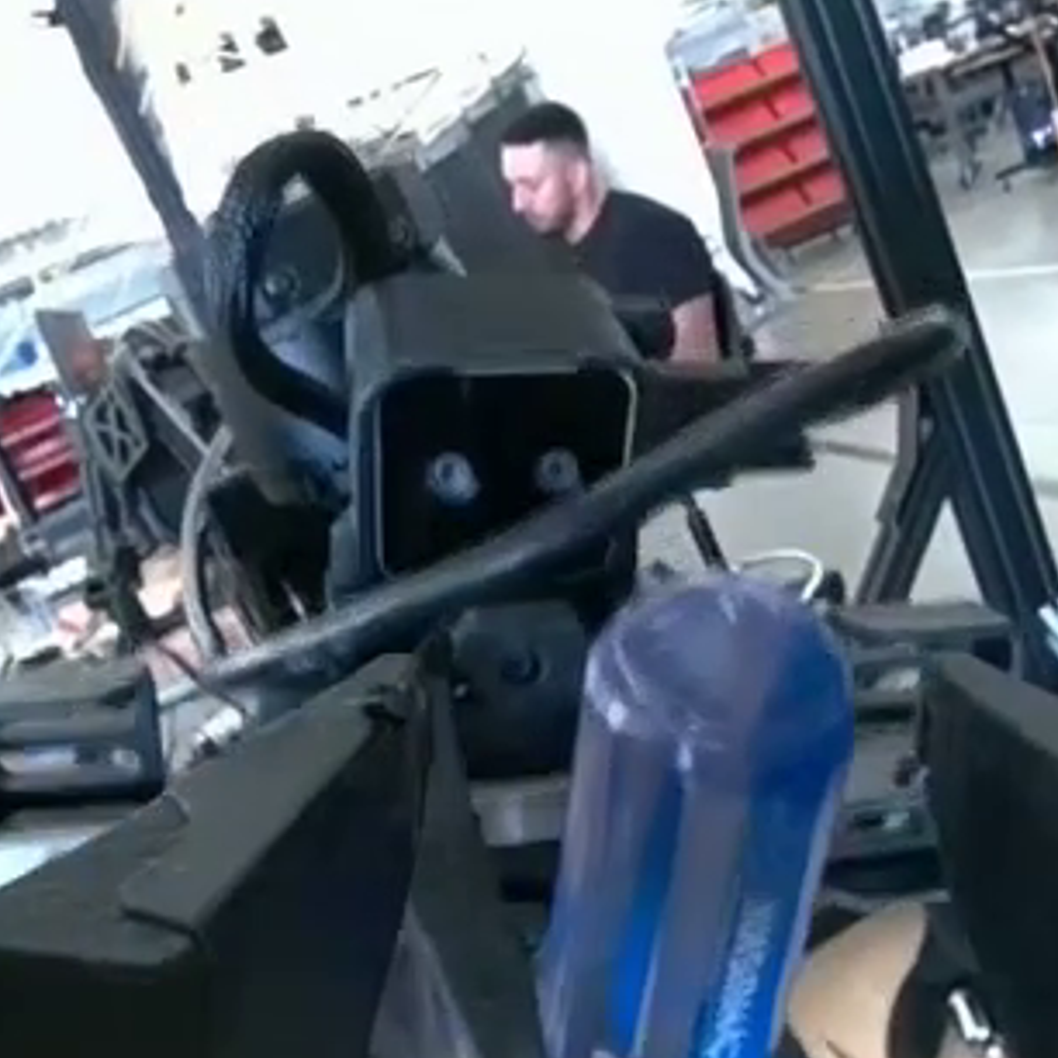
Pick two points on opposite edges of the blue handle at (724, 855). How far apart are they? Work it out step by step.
Real size ≈ 2.4 cm
Opposite edges: (566, 829), (822, 872)
Size in pixels = √((822 - 566)² + (872 - 829)²) = 260 px
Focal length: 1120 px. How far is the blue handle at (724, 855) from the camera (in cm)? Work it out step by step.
Distance from the camera = focal length × real size / size in pixels = 1120 × 2.4 / 260 = 10.3 cm
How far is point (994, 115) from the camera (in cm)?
520.5
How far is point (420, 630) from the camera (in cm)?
18.8
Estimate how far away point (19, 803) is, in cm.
17.3
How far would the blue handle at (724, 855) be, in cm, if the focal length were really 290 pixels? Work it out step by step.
Distance from the camera = focal length × real size / size in pixels = 290 × 2.4 / 260 = 2.7 cm
